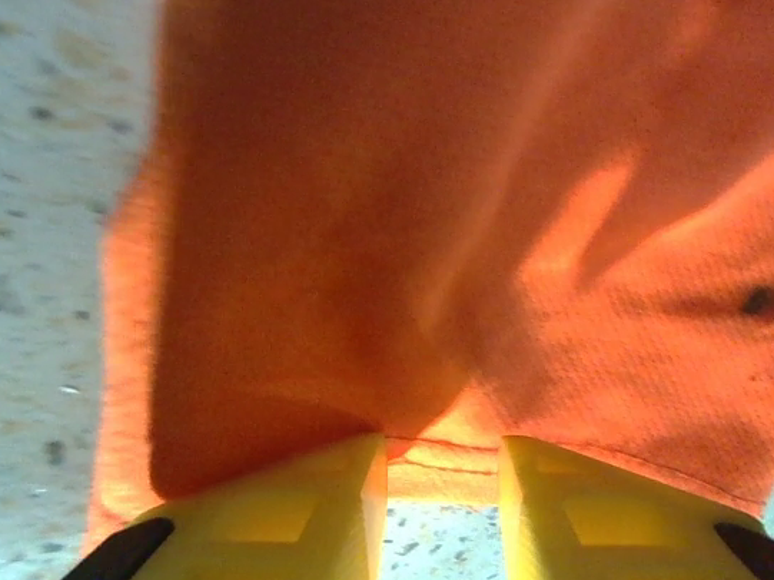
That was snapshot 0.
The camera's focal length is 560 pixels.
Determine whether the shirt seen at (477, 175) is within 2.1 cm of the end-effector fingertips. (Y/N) N
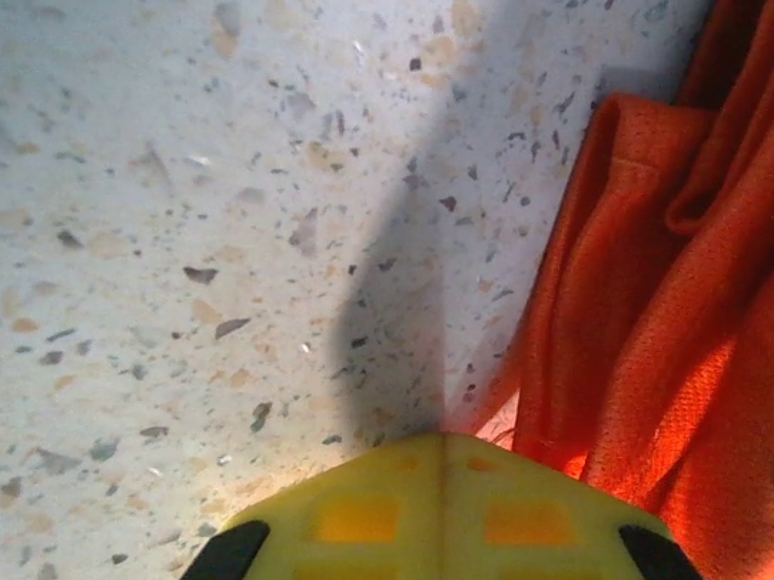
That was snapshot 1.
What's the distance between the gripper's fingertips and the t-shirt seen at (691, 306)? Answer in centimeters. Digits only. 4.7
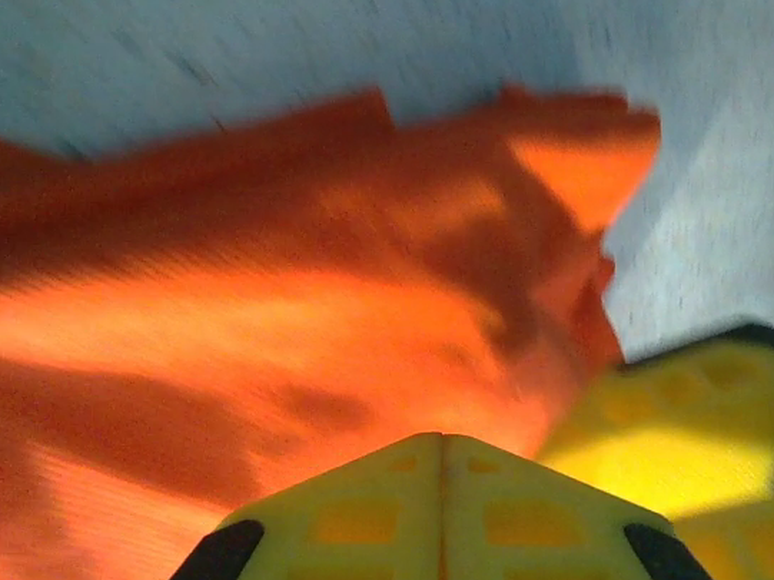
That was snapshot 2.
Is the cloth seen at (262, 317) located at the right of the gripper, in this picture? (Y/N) N
